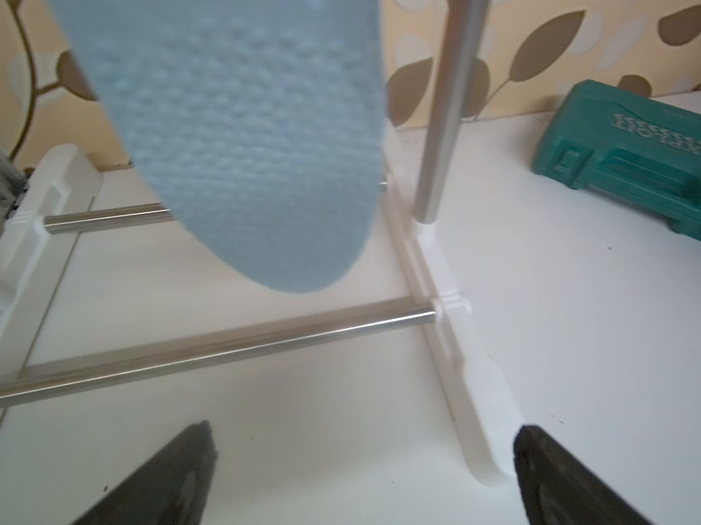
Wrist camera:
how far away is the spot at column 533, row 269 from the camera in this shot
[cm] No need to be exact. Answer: About 32 cm
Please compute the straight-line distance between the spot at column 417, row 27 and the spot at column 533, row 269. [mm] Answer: About 327 mm
